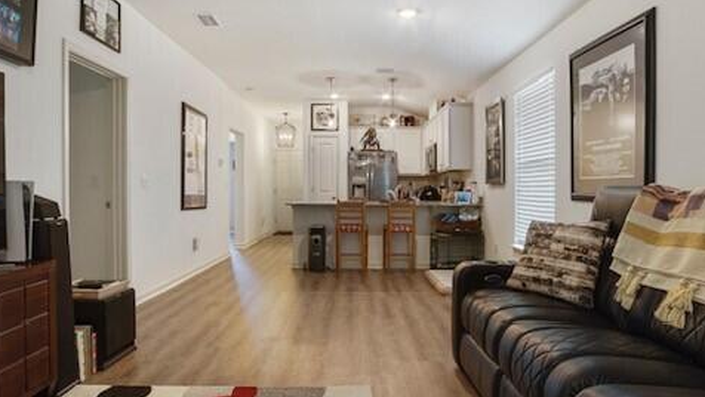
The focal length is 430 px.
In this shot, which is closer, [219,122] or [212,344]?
[212,344]

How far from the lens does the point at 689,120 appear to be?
2.29 metres

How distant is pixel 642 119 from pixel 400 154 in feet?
19.0

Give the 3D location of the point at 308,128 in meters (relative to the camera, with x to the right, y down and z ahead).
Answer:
(-0.77, -1.25, 7.61)

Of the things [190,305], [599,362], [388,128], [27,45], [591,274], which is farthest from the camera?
[388,128]

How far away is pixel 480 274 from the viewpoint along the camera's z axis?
97.0 inches

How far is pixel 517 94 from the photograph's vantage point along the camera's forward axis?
4.69 m

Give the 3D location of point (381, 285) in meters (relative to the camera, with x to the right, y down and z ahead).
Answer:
(0.33, 0.97, 4.82)

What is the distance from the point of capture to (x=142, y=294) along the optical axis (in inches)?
157

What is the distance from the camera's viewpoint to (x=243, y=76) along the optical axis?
6.03 meters

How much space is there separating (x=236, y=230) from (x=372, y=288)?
13.4ft

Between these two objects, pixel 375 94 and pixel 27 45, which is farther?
pixel 375 94

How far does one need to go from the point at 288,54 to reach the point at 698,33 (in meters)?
3.88

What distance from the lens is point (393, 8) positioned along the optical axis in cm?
371

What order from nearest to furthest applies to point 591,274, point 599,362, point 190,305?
1. point 599,362
2. point 591,274
3. point 190,305

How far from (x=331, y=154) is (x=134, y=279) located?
14.5 feet

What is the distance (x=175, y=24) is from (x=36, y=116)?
6.12 feet

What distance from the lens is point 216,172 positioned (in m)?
6.09

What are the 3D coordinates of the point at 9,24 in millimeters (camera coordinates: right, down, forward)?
(-1875, -954, 2362)

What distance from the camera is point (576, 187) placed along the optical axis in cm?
343

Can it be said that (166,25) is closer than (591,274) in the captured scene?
No

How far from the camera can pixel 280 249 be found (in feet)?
24.9

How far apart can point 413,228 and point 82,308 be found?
4025 millimetres
